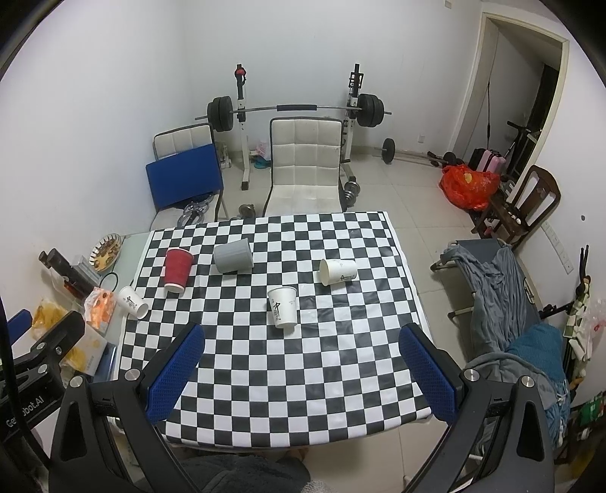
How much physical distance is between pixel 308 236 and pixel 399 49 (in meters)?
2.326

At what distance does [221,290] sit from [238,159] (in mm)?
2245

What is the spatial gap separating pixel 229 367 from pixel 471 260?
4.828 ft

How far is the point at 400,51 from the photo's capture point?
70.19 inches

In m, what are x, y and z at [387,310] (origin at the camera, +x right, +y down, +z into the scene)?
(0.239, 0.141, 0.699)

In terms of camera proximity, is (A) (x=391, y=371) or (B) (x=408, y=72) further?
(B) (x=408, y=72)

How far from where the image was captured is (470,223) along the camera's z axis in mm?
2162

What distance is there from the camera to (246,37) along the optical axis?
5.381 feet

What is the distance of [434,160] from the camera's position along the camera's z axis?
275.7 centimetres

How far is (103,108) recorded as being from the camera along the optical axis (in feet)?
2.682

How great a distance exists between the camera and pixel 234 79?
1969mm

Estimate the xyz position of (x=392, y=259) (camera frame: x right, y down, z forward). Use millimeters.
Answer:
(287, -1, 804)

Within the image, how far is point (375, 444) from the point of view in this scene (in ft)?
3.602

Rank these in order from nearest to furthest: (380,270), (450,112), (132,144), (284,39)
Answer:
(380,270) < (132,144) < (284,39) < (450,112)

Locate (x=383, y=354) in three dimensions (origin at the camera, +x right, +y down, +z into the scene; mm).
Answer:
(211, 242, 627)

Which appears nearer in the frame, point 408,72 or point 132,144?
point 132,144

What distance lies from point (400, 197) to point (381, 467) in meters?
2.204

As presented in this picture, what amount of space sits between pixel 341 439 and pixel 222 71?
2.683 metres

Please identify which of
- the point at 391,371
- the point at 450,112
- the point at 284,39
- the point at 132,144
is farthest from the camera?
the point at 450,112

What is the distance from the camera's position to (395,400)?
21.74 inches

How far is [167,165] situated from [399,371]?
155.8cm

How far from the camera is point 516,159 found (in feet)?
6.324

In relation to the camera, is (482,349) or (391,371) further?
(482,349)
